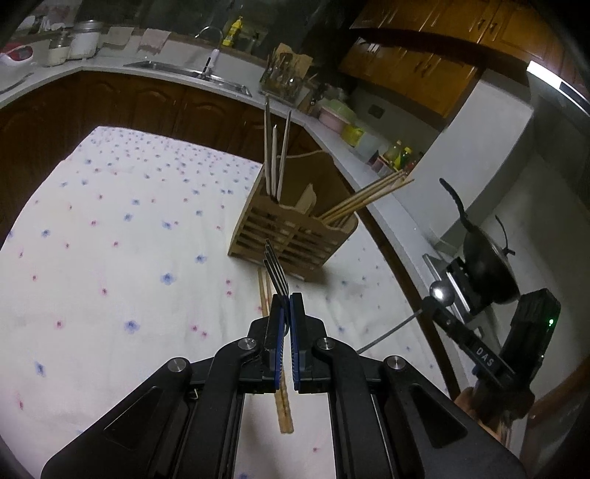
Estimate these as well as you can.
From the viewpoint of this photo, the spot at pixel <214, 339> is 23 cm away.
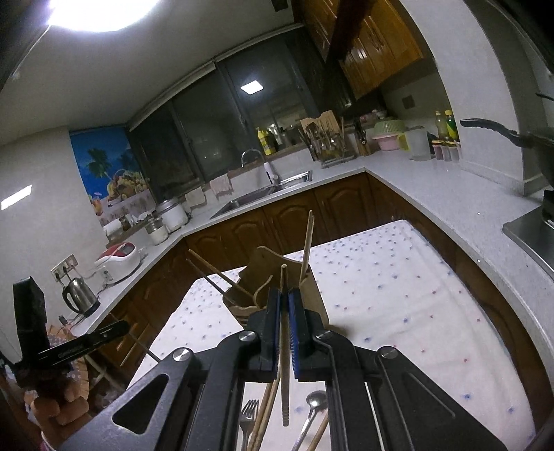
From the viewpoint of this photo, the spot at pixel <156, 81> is 138 cm away.
